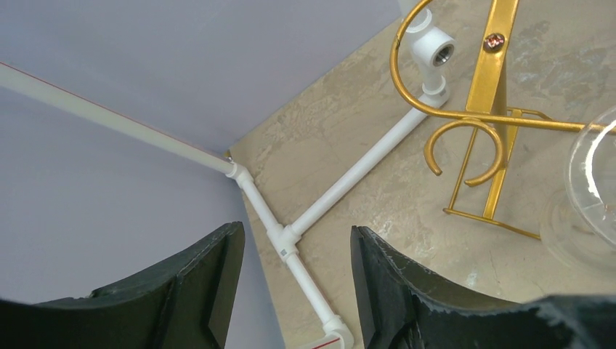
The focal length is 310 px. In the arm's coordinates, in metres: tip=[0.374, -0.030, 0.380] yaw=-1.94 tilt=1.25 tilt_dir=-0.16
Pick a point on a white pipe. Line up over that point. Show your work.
White pipe: pixel (18, 81)
Going straight down, the gripper lands at: (440, 267)
Error right in the picture ≈ -0.347 m
Error up in the picture ≈ 0.187 m
Picture right, in the arm's axes = (cos(yaw), sin(yaw)) = (cos(-1.94), sin(-1.94)) = (-0.361, -0.933)
Picture up, in the arm's axes = (-sin(yaw), cos(yaw)) = (0.933, -0.361)
Move = error right × picture right + error up × picture up = -0.347 × (-0.361, -0.933) + 0.187 × (0.933, -0.361) = (0.300, 0.256) m
Goal = tip + move = (0.374, -0.030) + (0.300, 0.256) = (0.674, 0.226) m
Distance to move = √(0.300² + 0.256²) = 0.394 m
Lined up already (within 0.02 m)? 0.394 ≥ 0.02, so no
